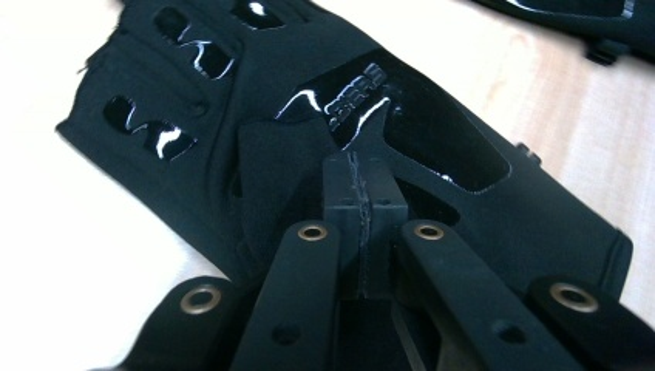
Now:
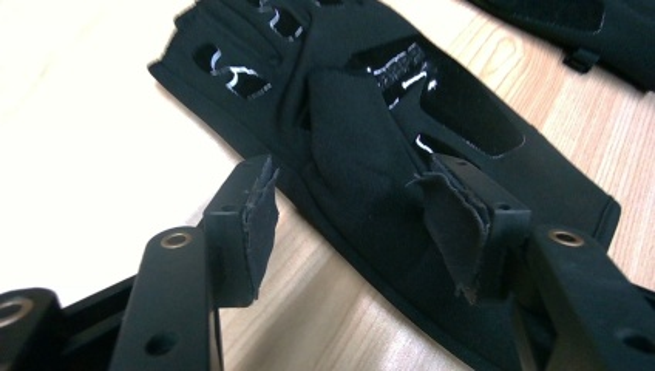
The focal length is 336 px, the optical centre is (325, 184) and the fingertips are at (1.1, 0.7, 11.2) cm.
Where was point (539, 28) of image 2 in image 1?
[552, 20]
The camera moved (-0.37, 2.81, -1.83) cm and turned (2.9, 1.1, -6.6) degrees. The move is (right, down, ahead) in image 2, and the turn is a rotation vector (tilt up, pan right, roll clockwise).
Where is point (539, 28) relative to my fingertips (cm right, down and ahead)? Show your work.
Same point in image 1: (552, 20)
Lens distortion: small
With the camera's turn undone = (552, 20) rotated by (-2.9, -1.1, 6.6) degrees = (554, 68)
Disparity in y = 68 − 28 = 40 px
Pixels from centre = 68 − 184 = -116 px
Depth = (focal length × move down − pixels from centre × move ahead) ÷ disparity = (336 × 2.81 − (-116) × (-1.83)) ÷ 40 = (944.16 − 212.28) ÷ 40 = 731.88 ÷ 40 = 18.3 cm
Right of the camera ≈ 11.8 cm
Down from the camera ≈ -8.6 cm
Offset = (right, down, depth) − fingertips = (11.8, -8.6, 18.3) − (1.1, 0.7, 11.2) = (10.7, -9.3, 7.1) cm
If I closed now, would that point be between the fingertips? no
